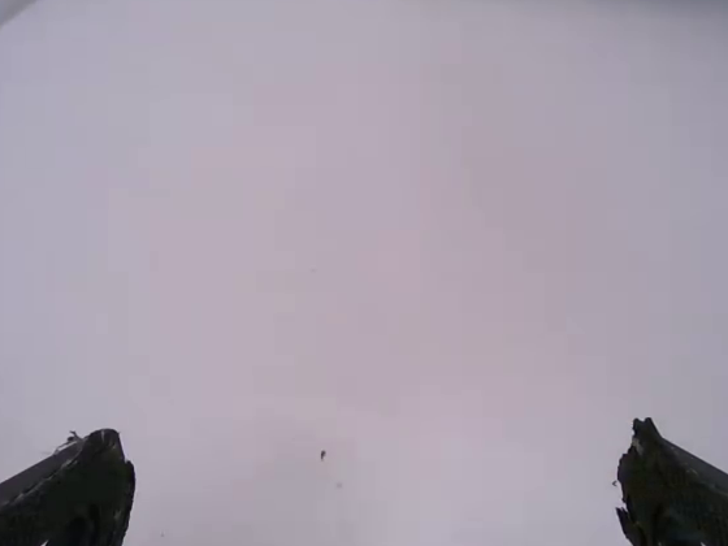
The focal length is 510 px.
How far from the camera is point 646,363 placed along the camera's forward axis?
18.6cm

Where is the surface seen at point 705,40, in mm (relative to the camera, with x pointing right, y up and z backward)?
(215, 146, -315)

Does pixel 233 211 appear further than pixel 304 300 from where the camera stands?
Yes

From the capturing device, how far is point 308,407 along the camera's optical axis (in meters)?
0.182

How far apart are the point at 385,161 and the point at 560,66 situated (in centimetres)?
13.6

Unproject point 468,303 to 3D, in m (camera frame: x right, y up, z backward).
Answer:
(0.042, -0.012, -0.206)

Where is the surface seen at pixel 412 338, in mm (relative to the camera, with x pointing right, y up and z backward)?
(19, -26, -198)

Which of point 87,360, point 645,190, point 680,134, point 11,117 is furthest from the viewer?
point 11,117

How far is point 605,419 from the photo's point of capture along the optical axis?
0.570 feet

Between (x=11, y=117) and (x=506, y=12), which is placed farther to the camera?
(x=506, y=12)

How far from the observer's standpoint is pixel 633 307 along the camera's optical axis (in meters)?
0.200

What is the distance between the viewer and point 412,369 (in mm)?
190

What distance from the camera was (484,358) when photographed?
0.191 meters

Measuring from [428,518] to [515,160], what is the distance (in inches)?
6.93

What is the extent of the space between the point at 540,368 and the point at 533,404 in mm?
15

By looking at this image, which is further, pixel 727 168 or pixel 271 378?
pixel 727 168

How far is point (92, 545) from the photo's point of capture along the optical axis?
84 millimetres

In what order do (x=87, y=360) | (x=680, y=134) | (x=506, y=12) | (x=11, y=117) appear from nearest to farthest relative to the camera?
(x=87, y=360) < (x=680, y=134) < (x=11, y=117) < (x=506, y=12)

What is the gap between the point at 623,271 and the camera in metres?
0.212

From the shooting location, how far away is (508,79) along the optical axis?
11.84 inches

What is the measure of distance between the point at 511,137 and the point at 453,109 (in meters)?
0.039

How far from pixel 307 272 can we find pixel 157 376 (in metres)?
0.072

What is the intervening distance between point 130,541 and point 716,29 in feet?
1.376
